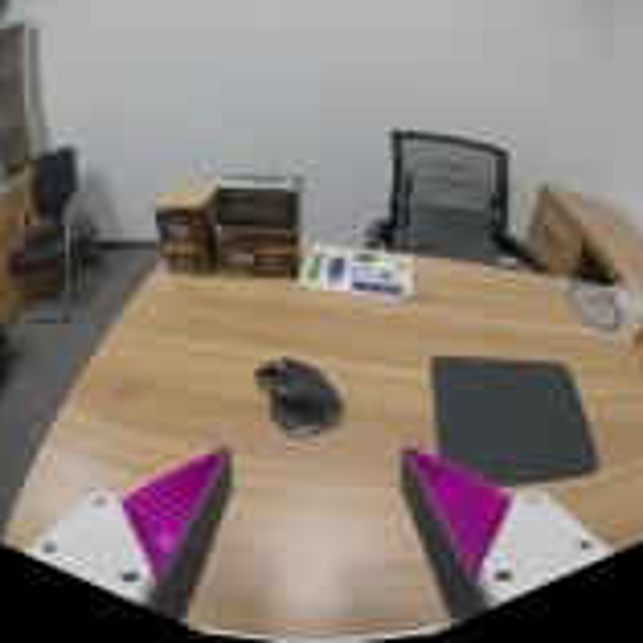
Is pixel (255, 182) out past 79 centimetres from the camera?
no

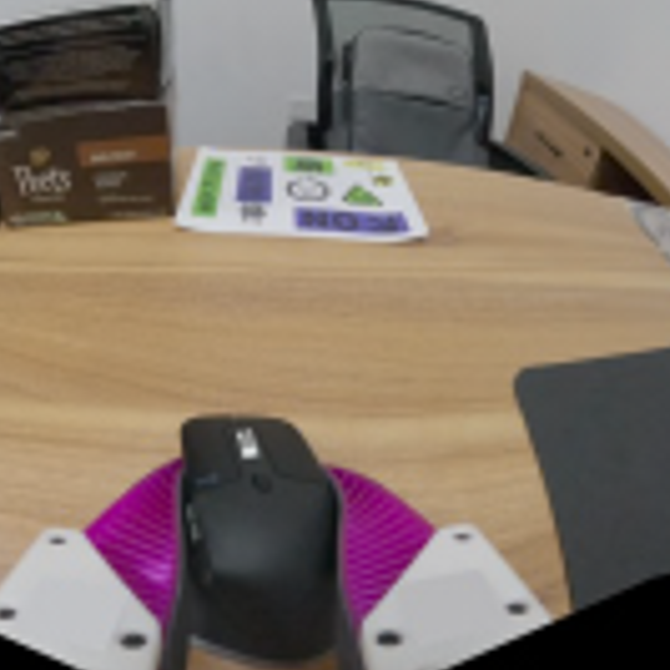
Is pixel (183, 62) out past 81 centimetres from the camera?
yes

